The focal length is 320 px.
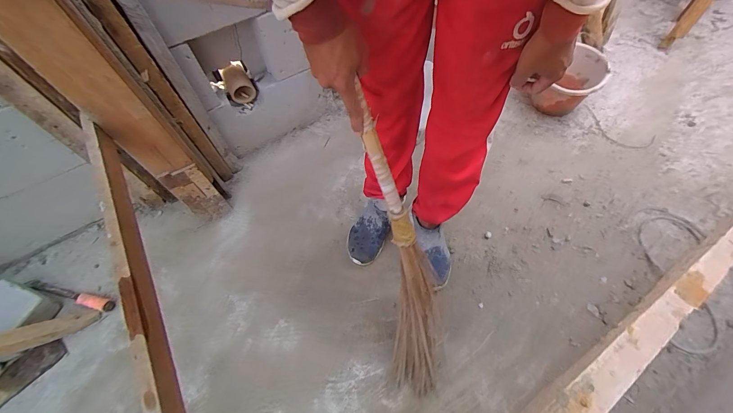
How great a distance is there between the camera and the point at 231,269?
91.8cm

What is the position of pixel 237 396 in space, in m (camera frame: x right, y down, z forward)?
(-0.313, 0.462, 0.769)

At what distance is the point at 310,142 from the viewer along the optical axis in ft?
3.689

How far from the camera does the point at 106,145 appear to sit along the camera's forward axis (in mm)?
607

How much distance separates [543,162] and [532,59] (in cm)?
71.1

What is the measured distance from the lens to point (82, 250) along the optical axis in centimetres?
94.9

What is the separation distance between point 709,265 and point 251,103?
112.0 centimetres

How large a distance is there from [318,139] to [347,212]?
1.014ft

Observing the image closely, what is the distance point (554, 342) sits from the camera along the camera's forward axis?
79.8 centimetres

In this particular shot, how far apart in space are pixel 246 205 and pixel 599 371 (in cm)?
94.6

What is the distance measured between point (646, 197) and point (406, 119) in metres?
0.841

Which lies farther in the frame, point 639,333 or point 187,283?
point 187,283

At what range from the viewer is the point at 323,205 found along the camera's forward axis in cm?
101.3

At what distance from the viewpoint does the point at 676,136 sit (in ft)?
3.610

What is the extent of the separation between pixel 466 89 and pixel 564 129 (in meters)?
0.791

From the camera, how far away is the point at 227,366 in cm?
79.6

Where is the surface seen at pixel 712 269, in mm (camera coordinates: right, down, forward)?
(565, 103, 516)

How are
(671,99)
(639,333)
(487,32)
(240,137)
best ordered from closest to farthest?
(639,333) → (487,32) → (240,137) → (671,99)

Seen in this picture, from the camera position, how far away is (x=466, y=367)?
0.790 metres

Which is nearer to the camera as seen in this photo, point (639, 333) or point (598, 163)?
point (639, 333)

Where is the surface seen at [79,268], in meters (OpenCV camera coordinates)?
(-0.839, 0.182, 0.923)

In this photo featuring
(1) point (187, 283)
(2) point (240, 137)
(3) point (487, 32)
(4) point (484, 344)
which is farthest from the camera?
(2) point (240, 137)

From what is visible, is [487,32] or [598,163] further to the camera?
[598,163]
